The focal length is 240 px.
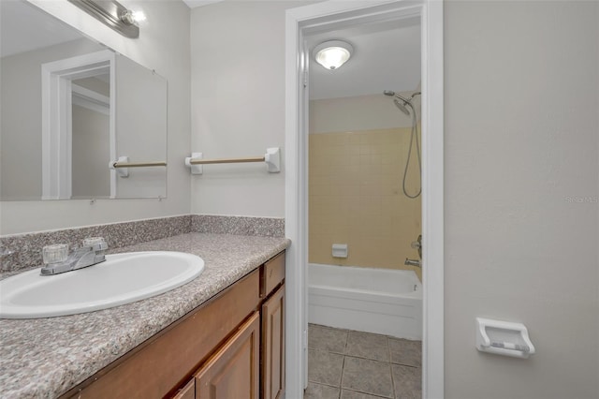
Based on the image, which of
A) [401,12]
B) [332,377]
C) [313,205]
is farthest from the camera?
[313,205]

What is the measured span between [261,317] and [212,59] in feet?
4.62

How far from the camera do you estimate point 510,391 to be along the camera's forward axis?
38.7 inches

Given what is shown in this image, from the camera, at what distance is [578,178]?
0.93m

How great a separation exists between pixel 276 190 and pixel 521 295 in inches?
45.9

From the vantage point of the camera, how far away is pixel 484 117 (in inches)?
39.6

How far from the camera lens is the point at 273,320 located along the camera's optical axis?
1.03 m

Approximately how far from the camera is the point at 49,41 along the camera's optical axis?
2.62ft

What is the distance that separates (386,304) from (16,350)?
6.31ft

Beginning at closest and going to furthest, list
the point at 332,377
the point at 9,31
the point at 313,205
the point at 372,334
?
the point at 9,31 < the point at 332,377 < the point at 372,334 < the point at 313,205

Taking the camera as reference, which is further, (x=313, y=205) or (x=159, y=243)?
(x=313, y=205)

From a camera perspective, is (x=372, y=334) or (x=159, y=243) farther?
(x=372, y=334)

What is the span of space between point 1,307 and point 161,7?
1.44 meters

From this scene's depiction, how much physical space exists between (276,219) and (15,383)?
996 millimetres

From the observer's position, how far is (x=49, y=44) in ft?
2.62

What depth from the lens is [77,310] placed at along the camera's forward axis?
443 mm

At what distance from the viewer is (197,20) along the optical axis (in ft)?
4.62

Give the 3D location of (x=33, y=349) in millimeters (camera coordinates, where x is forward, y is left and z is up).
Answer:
(339, 384, -216)

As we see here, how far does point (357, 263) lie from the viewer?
266cm

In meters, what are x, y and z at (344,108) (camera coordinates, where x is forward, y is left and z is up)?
(2.75, -0.53, 1.07)

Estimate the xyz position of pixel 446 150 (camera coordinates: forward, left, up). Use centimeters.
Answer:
(104, -65, 22)

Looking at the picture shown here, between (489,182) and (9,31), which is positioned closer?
(9,31)

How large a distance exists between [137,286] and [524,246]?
148cm
